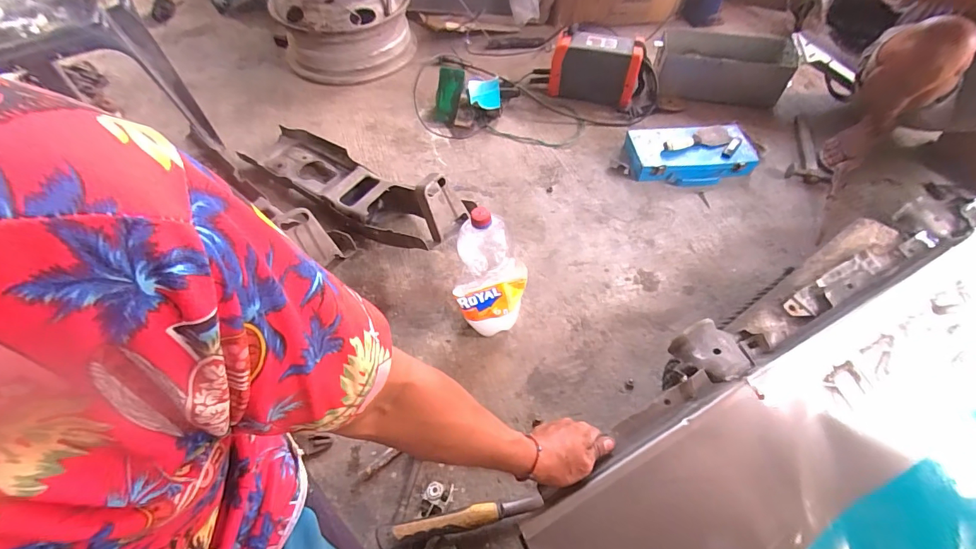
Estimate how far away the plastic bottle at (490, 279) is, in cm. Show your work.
Endpoints: (495, 215), (485, 337)
Physical size ≈ 21.0 cm
Apparent size = √((495 − 485)² + (337 − 215)²) = 122 px
Focal length ≈ 430 px
Depth = focal length × physical size ÷ apparent size = 430 × 21.0 ÷ 122 = 74.0 cm
